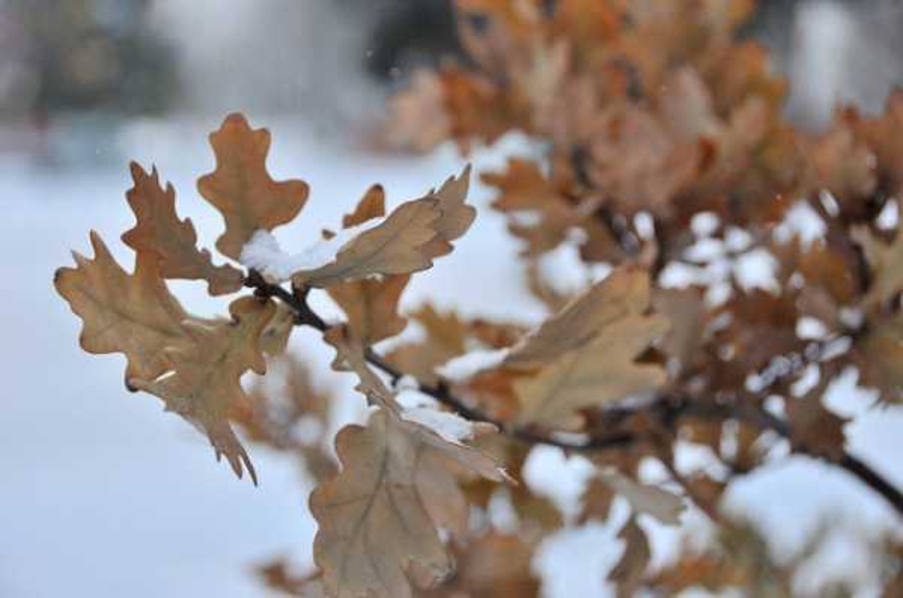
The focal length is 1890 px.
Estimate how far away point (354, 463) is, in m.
0.756
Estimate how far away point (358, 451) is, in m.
0.762
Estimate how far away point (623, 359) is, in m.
0.940
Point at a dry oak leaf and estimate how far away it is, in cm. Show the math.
Pixel: (215, 374)
Opposite edges: (217, 458), (235, 300)
Apparent span = √((235 − 217)² + (458 − 300)²) = 159 px
True span ≈ 6.3 cm
Distance = focal length × true span ÷ apparent span = 1890 × 6.3 ÷ 159 = 74.9 cm
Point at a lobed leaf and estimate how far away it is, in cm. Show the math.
Pixel: (247, 186)
Opposite edges: (232, 115), (240, 256)
Apparent span = √((240 − 232)² + (256 − 115)²) = 141 px
True span ≈ 5.7 cm
Distance = focal length × true span ÷ apparent span = 1890 × 5.7 ÷ 141 = 76.4 cm
